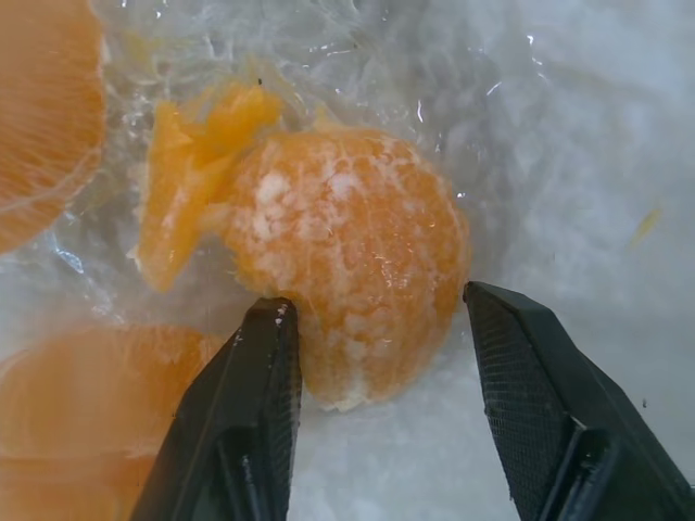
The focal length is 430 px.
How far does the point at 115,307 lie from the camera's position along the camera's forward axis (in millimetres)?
100

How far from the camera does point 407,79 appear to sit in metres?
0.092

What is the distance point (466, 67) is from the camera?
0.093m

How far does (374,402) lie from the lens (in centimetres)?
10.5

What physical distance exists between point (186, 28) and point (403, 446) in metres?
0.114

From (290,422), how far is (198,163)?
54 millimetres

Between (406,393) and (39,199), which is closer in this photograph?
(39,199)

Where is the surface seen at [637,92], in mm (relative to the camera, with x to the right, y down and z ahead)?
(67, -39, 96)

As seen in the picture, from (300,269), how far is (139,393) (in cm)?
4.3

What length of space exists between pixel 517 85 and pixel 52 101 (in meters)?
0.094

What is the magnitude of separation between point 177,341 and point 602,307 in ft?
0.338

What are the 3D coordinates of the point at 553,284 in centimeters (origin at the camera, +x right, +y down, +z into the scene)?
(5.2, 0.6, 10.6)

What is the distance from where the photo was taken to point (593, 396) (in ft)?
0.206

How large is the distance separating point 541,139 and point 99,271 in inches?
4.17

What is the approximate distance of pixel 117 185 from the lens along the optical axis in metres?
0.091

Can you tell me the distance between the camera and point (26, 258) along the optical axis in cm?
9.7

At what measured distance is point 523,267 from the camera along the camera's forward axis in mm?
103

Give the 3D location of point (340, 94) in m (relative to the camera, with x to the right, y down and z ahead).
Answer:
(-0.001, -0.035, 0.090)

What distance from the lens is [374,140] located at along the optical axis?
0.091 metres
